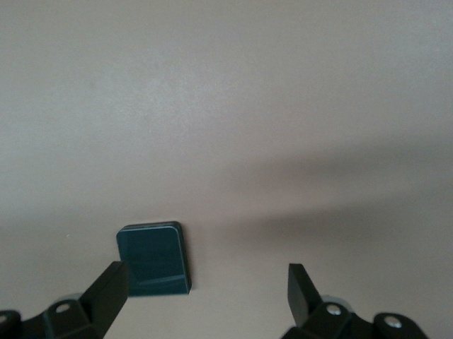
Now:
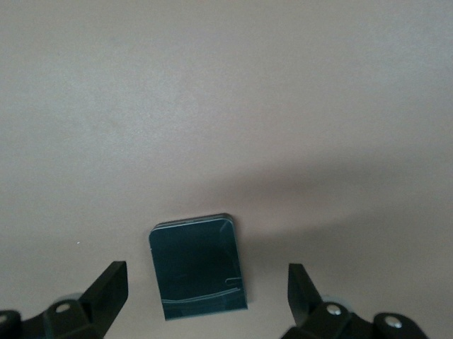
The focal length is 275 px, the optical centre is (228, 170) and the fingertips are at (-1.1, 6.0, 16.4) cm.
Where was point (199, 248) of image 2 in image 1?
[153, 247]
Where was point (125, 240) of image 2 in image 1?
[102, 236]
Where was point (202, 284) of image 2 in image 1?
[155, 273]
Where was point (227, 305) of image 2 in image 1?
[172, 289]
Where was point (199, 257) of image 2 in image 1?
[153, 253]
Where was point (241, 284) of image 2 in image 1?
[184, 275]
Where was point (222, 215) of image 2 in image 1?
[172, 223]
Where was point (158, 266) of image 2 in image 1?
[124, 258]
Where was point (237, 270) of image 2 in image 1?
[180, 265]
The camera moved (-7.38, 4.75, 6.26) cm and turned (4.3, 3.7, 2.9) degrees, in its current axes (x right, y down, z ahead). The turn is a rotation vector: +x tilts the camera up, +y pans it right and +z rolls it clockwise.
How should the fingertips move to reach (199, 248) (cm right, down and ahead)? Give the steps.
Match in image 1: (153, 247)
Lens distortion: small
With the camera's turn undone = (153, 247) rotated by (-4.3, -3.7, -2.9) degrees = (136, 276)
Disparity in x = 136 − 199 = -63 px
Pixels from centre = 136 − 228 = -92 px
Depth = (focal length × move right − pixels from centre × move ahead) ÷ disparity = (275 × (-7.38) − (-92) × 6.26) ÷ (-63) = (-2029.5 − (-575.92)) ÷ (-63) = -1453.58 ÷ (-63) = 23.1 cm
Right of the camera = (x − centre x) × depth ÷ focal length = (199 − 228) × 23.1 ÷ 275 = -2.4 cm
Down from the camera = (y − centre y) × depth ÷ focal length = (248 − 170) × 23.1 ÷ 275 = 6.6 cm
From the fingertips = (right, down, depth) − fingertips = (-2.4, 6.6, 23.1) − (-1.1, 6.0, 16.4) = (-1.3, 0.6, 6.7) cm
Is that point where the fingertips would close? no
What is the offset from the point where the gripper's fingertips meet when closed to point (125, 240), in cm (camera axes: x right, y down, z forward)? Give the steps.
Match in image 1: (102, 236)
Lens distortion: small
With the camera's turn undone = (102, 236) rotated by (-4.3, -3.7, -2.9) degrees = (81, 268)
Disparity in x = 81 − 125 = -44 px
Pixels from centre = 81 − 228 = -147 px
Depth = (focal length × move right − pixels from centre × move ahead) ÷ disparity = (275 × (-7.38) − (-147) × 6.26) ÷ (-44) = (-2029.5 − (-920.22)) ÷ (-44) = -1109.28 ÷ (-44) = 25.2 cm
Right of the camera = (x − centre x) × depth ÷ focal length = (125 − 228) × 25.2 ÷ 275 = -9.4 cm
Down from the camera = (y − centre y) × depth ÷ focal length = (240 − 170) × 25.2 ÷ 275 = 6.4 cm
From the fingertips = (right, down, depth) − fingertips = (-9.4, 6.4, 25.2) − (-1.1, 6.0, 16.4) = (-8.3, 0.4, 8.8) cm
Is that point where the fingertips would close? no
